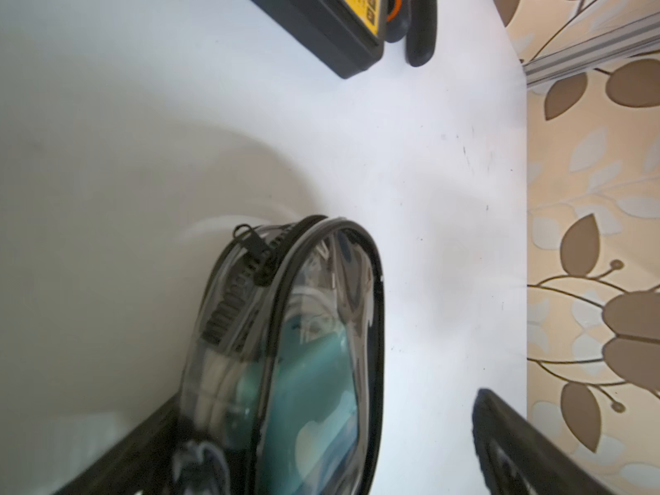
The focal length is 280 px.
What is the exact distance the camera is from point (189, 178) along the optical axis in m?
0.10

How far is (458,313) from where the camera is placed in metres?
0.27

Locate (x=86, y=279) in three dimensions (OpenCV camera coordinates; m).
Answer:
(-0.067, 0.008, 0.078)

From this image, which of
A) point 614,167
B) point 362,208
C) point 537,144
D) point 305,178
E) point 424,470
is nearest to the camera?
point 305,178

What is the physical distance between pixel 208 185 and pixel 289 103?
0.05 metres

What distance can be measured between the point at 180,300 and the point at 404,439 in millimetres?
185

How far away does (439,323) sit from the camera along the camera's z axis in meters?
0.24

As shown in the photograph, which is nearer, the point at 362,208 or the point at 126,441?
the point at 126,441

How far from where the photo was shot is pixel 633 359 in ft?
1.49

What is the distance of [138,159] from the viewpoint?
8.6 cm

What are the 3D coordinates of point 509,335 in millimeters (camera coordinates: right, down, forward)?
(274, 125, 415)

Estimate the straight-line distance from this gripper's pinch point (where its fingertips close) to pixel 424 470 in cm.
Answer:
18.6

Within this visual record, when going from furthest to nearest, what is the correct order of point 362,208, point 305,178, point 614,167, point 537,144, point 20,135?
1. point 537,144
2. point 614,167
3. point 362,208
4. point 305,178
5. point 20,135

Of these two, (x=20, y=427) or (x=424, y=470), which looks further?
(x=424, y=470)

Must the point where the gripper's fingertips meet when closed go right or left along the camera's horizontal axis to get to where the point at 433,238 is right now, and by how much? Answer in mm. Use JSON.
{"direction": "right", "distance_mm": 85}

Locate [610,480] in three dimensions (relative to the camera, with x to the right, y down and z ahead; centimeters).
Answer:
(49.0, 38.0, 47.0)

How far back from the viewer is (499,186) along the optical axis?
0.38 m

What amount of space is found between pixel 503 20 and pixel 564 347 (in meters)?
0.55

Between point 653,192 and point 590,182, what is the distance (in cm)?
8.1

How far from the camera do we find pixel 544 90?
21.54 inches

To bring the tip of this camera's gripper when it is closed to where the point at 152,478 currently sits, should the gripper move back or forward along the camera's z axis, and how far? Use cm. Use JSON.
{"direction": "back", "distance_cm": 2.1}

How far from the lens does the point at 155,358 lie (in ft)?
0.29

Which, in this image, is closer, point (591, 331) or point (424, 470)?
point (424, 470)

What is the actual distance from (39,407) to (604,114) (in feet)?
2.47

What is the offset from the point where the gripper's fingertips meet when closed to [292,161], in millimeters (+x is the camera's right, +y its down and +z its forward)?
(-19, -87, 30)

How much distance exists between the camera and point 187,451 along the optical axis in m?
0.07

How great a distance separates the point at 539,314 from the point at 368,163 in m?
0.58
